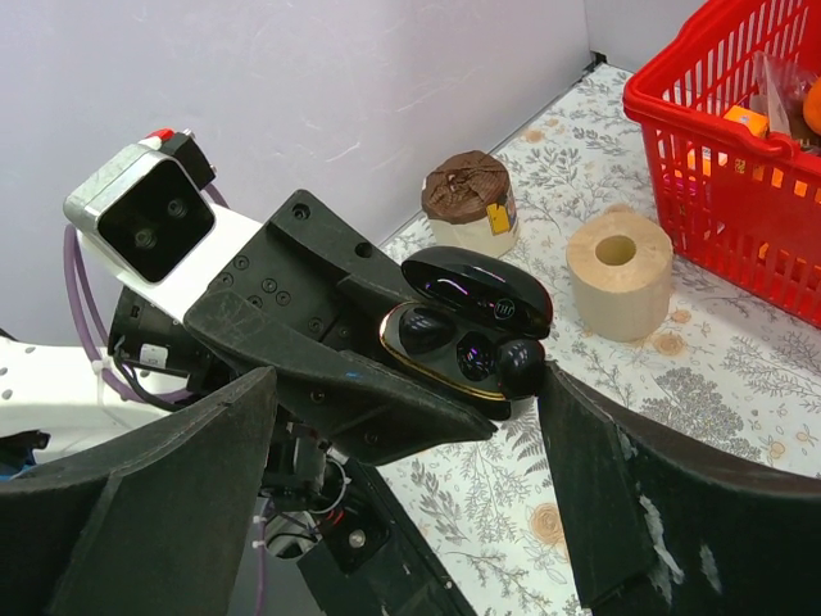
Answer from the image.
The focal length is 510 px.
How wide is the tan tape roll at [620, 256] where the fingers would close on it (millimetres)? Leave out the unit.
99
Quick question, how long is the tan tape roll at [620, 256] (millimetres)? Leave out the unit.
144
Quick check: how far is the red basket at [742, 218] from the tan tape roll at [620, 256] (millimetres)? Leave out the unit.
116
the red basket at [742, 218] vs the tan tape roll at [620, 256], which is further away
tan tape roll
